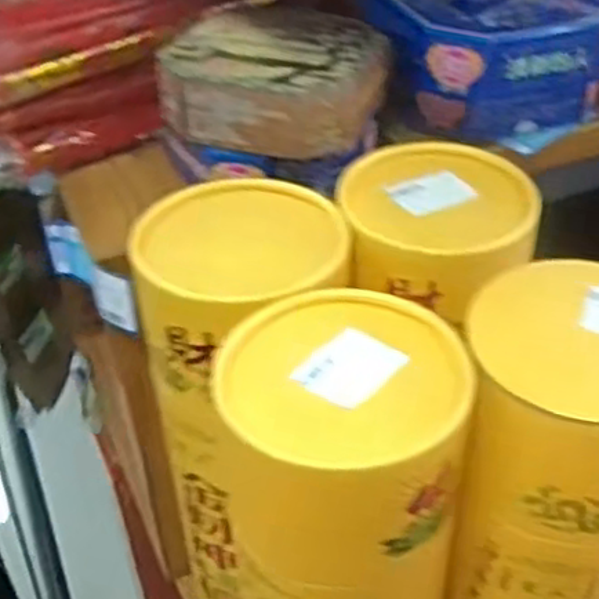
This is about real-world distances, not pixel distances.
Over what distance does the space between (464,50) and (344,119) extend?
85 millimetres

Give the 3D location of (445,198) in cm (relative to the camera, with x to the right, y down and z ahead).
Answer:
(7.3, -5.1, 43.5)

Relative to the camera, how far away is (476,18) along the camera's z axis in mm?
500

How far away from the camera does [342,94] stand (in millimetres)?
454

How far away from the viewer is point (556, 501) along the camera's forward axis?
339mm

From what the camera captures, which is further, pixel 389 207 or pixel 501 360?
pixel 389 207

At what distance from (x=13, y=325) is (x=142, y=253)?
1.630 ft

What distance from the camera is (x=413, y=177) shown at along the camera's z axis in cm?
44.4

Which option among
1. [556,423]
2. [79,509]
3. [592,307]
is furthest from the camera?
[79,509]

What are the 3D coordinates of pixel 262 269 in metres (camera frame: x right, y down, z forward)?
(-0.016, -0.014, 0.407)

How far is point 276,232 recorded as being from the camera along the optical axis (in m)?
0.416

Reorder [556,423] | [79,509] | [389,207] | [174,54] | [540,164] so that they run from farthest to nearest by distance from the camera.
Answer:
[79,509] → [540,164] → [174,54] → [389,207] → [556,423]

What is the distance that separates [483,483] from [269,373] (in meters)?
0.105

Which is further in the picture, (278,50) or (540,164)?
(540,164)

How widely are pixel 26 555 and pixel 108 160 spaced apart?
0.712m

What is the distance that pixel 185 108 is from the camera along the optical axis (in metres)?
0.469

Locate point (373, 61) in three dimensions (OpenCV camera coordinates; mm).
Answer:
(41, -129, 475)

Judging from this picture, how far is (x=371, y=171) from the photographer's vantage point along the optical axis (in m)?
0.445

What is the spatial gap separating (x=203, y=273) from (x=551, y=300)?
157mm

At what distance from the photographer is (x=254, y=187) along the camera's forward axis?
42.7cm

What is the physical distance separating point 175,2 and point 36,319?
0.440m

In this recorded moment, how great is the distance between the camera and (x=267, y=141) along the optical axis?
1.519 ft
